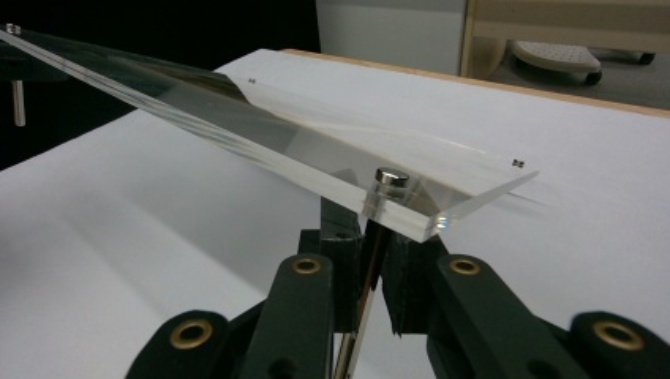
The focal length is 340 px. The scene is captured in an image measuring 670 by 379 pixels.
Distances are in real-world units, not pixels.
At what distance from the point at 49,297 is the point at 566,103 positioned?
0.508m

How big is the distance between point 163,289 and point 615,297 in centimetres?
29.6

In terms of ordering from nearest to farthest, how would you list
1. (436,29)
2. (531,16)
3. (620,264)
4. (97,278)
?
1. (620,264)
2. (97,278)
3. (531,16)
4. (436,29)

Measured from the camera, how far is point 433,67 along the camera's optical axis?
1.447 metres

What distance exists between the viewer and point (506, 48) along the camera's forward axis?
1742 millimetres

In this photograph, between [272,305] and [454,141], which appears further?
[454,141]

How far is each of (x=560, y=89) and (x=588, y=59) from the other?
16.9 centimetres

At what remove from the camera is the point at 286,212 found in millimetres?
295

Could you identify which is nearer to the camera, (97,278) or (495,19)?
(97,278)

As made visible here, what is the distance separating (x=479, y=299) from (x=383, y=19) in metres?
1.536

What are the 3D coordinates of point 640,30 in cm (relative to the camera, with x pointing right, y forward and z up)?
(92.1, 102.9, 47.7)

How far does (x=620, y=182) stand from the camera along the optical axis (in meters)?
0.273

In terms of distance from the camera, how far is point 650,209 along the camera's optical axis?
0.250m

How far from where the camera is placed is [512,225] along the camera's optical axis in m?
0.254

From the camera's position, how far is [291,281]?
0.215 ft

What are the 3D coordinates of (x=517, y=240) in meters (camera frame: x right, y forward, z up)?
(0.130, 0.243, -0.037)

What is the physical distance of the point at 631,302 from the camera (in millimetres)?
201

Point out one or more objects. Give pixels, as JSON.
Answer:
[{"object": "thin metal pin", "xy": [365, 305]}, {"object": "round cap", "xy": [391, 179]}]
